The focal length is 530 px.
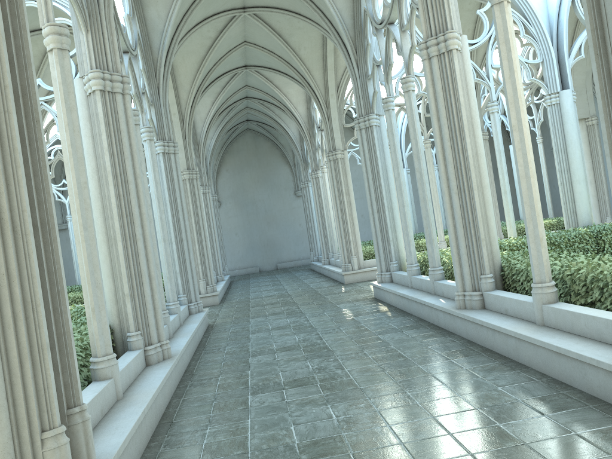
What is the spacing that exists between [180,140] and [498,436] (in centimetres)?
1357

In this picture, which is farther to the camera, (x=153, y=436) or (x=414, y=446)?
(x=153, y=436)

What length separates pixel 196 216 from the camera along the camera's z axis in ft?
51.9

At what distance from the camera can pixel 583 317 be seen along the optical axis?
490cm

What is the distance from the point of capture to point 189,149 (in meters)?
16.0

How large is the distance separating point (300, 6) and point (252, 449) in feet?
35.2

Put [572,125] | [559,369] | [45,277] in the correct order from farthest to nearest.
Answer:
[572,125], [559,369], [45,277]

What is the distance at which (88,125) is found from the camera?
6.71 meters

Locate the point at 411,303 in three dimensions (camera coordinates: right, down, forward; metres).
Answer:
(1.86, 1.30, 9.34)

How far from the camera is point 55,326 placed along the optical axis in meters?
3.41

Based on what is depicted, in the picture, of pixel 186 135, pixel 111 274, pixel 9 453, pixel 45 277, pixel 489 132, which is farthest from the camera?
pixel 489 132

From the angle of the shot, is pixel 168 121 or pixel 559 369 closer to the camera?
pixel 559 369

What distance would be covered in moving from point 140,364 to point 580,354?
4661mm

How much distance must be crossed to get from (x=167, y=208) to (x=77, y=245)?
604 cm

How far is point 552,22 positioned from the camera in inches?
493

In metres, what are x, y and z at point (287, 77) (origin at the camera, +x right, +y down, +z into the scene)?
(-0.62, -5.01, 17.46)

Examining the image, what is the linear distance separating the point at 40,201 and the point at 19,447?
4.83 ft

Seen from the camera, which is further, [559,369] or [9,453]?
[559,369]

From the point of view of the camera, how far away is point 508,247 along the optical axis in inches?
434

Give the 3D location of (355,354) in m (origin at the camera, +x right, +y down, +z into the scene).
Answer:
(0.66, 1.67, 7.06)

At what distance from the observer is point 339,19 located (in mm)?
11419

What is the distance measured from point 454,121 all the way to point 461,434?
438 centimetres

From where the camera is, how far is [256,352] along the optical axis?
8100 mm
